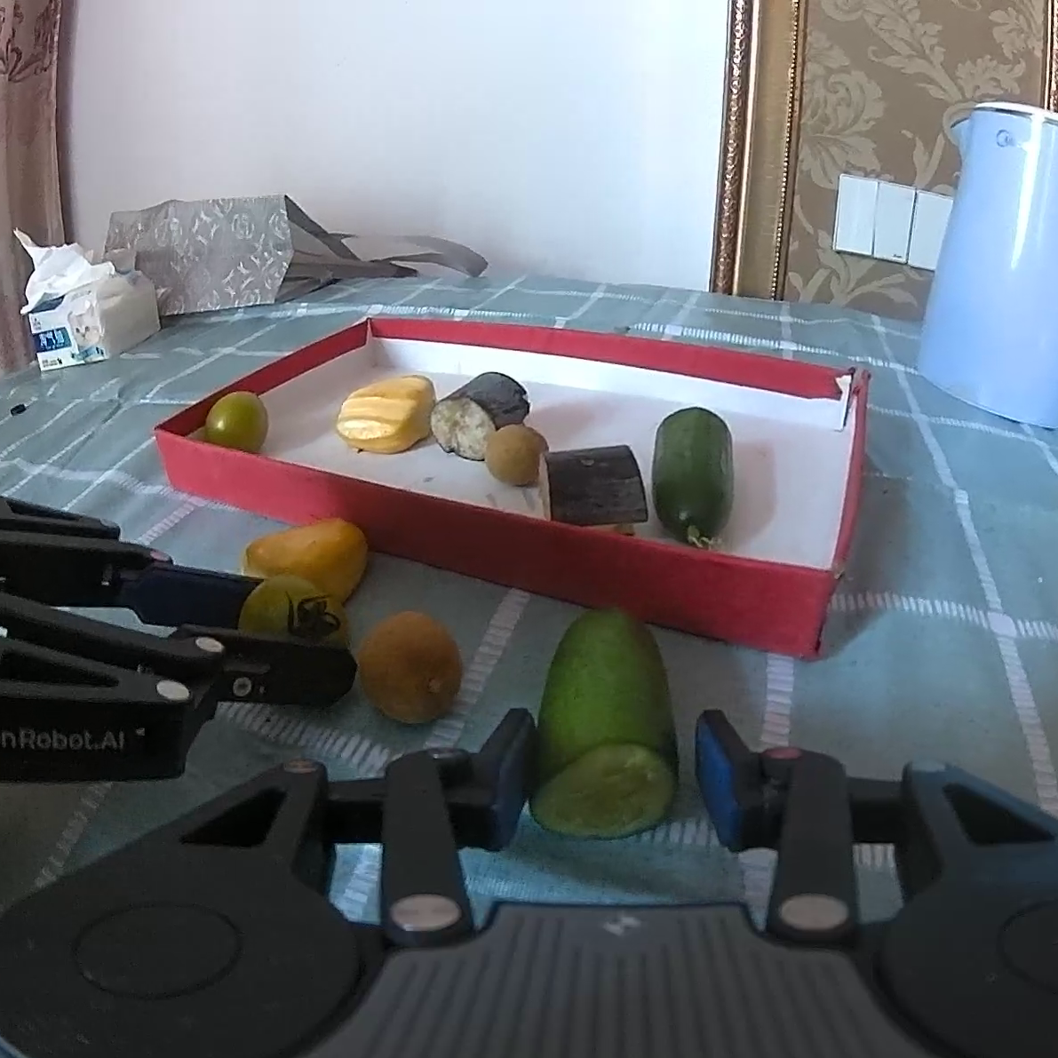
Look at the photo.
To bring the camera into contact with one of the brown fruit at (410, 664) or the pale blue plastic kettle, which needs more travel?
=> the pale blue plastic kettle
Would nudging the brown fruit at (410, 664) rightward in the camera's view give it more room from the pale blue plastic kettle?
=> no
To centre the pale blue plastic kettle in the photo, should the pale blue plastic kettle be slid left or right, as seen from the camera?
=> left
To make 'the pale blue plastic kettle is ___ the camera than the brown fruit at (410, 664)' true, which would you put in the blank, closer to or farther from?
=> farther from
